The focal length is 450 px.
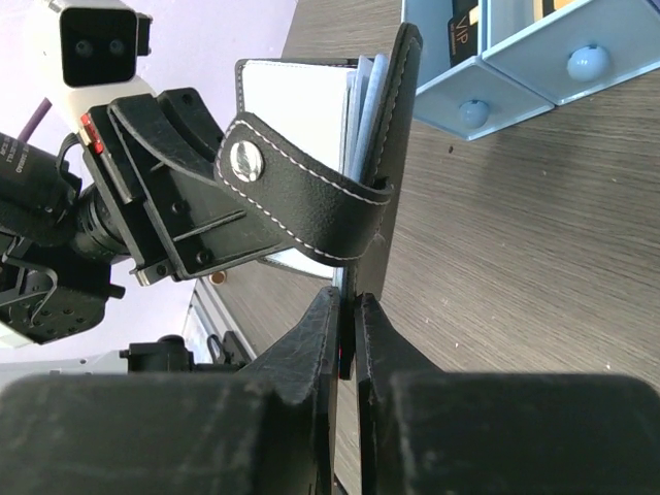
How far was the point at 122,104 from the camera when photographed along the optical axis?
0.23 m

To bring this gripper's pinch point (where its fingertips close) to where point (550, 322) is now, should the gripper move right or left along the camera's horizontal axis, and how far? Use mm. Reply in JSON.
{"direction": "right", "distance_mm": 125}

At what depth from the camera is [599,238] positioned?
24.0 centimetres

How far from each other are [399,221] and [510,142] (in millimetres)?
119

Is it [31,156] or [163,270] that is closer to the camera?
[163,270]

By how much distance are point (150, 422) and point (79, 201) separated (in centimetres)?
30.4

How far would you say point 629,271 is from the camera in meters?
0.22

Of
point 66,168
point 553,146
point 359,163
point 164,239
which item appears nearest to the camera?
point 359,163

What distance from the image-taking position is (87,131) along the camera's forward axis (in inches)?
9.18

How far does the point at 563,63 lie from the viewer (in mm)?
232

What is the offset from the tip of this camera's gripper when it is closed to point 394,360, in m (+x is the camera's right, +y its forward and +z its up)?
(0.006, -0.064, -0.004)

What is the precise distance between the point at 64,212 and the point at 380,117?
0.855 ft

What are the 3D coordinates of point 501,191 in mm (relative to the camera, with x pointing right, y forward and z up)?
(119, 301, 39)

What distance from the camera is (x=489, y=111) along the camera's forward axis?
0.933ft

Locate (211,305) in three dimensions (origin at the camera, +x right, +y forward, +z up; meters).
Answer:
(-0.193, 0.747, -0.096)

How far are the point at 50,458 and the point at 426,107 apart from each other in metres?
0.29

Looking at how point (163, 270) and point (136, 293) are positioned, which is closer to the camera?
point (163, 270)

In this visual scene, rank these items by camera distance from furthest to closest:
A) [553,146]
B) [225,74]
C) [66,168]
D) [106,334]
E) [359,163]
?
[106,334], [225,74], [66,168], [553,146], [359,163]

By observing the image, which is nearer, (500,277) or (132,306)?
(500,277)

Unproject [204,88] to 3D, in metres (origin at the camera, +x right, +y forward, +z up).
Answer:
(-0.193, 0.704, 0.248)

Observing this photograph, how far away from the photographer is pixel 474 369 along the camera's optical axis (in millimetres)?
296

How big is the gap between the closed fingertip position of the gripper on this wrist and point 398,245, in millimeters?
241

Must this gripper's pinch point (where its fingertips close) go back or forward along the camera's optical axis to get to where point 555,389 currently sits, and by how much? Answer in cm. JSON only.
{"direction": "back", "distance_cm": 11.7}

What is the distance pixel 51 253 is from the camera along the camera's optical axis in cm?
31.1

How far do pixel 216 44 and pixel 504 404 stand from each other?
75.7 centimetres

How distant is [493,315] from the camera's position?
0.29 metres

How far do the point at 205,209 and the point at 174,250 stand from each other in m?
0.03
